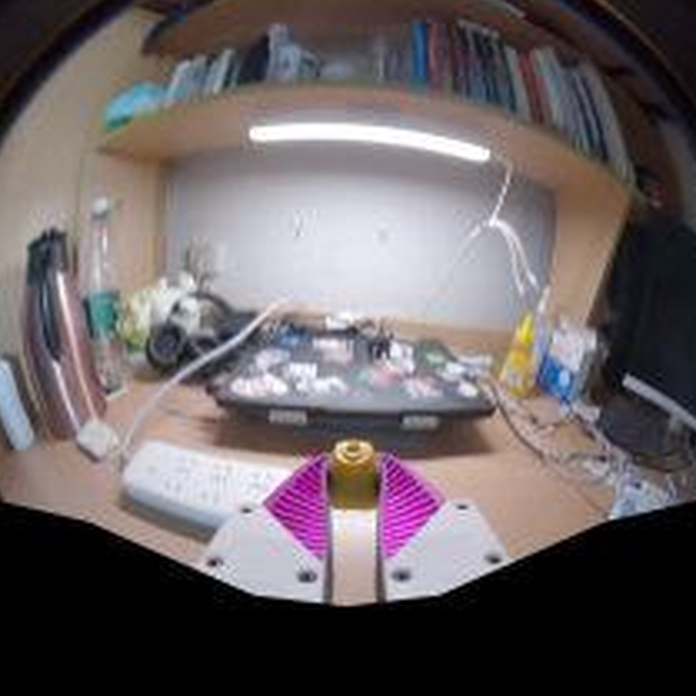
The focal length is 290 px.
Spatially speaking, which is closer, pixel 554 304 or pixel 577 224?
pixel 577 224

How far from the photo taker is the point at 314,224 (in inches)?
27.15

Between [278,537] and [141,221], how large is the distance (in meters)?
0.713

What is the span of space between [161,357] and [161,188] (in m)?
0.473

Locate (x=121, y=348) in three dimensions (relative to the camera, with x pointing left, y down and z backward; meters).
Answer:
(0.393, 0.002, -0.391)

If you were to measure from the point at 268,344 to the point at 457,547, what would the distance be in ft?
1.436

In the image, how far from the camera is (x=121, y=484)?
220 mm

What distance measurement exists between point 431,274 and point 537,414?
45.2cm

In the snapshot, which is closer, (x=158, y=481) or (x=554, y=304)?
(x=158, y=481)

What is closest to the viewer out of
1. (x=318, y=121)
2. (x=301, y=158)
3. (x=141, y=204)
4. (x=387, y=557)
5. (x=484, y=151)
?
(x=387, y=557)

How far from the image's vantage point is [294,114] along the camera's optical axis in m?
0.353

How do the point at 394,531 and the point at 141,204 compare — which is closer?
the point at 394,531

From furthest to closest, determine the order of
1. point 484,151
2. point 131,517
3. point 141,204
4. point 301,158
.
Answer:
point 301,158, point 141,204, point 484,151, point 131,517

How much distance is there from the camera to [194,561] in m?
0.171

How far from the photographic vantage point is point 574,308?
47.2cm

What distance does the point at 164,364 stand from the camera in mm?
413

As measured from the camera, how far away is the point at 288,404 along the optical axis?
0.322 metres

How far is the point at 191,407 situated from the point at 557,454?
1.806ft

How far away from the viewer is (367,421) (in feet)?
1.097

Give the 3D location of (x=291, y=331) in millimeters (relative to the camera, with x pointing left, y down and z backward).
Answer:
(103, -30, -526)

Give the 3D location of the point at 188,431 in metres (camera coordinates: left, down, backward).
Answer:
(0.211, 0.111, -0.333)

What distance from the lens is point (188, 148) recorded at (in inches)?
17.90

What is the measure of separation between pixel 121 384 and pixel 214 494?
0.322 m
